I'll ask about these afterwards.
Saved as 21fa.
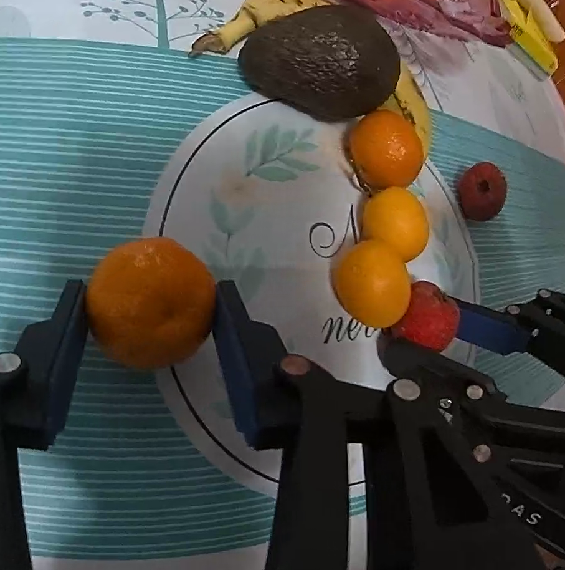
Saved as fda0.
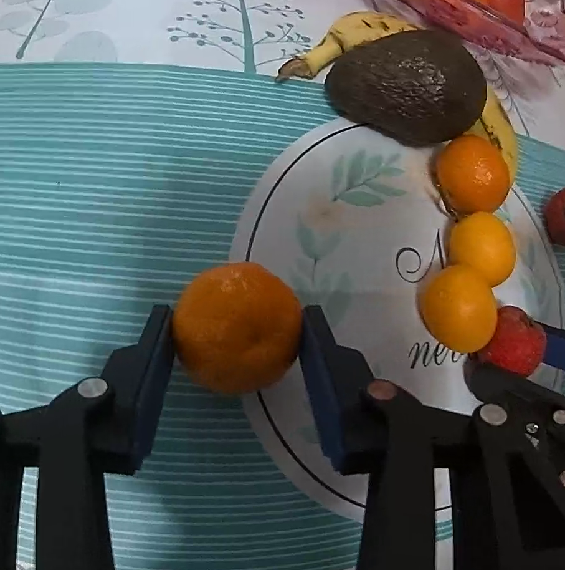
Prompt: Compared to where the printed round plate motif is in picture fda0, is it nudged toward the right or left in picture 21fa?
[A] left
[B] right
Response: A

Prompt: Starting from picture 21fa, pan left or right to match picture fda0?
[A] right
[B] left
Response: B

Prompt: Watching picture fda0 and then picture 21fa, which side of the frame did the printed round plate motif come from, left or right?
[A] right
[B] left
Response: A

